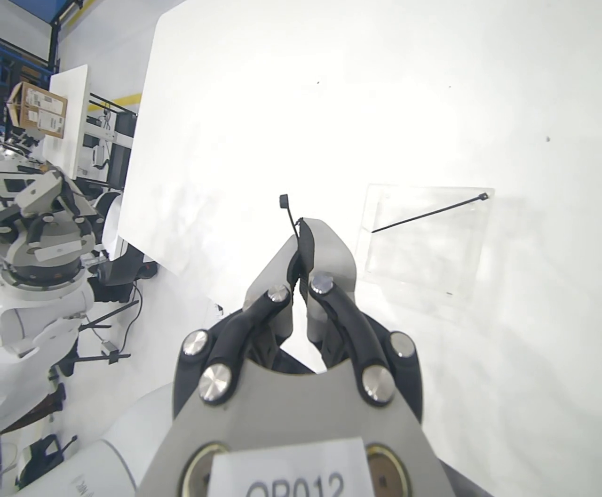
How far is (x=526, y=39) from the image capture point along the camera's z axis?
0.590 ft

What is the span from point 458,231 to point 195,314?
1.687 m

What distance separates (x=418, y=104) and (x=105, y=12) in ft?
13.849

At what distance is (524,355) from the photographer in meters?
0.170

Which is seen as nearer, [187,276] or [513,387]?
[513,387]

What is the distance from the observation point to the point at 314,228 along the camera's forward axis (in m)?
0.111

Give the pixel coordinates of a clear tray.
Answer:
[471, 264]

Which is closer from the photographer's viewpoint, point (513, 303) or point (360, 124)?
point (513, 303)

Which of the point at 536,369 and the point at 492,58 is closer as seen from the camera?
the point at 536,369

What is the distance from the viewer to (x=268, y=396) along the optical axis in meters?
0.055

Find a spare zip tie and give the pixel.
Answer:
(430,213)

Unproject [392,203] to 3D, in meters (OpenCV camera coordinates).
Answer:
(0.094, -0.036, 0.229)

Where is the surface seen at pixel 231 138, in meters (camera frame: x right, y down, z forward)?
(-0.127, -0.170, 0.365)

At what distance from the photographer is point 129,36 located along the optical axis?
211.7cm

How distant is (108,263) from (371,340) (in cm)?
195.9

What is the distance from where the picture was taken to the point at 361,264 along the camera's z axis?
0.241 m

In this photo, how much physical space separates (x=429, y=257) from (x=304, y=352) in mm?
187

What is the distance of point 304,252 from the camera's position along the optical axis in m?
0.108

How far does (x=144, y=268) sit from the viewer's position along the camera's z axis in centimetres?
164.4
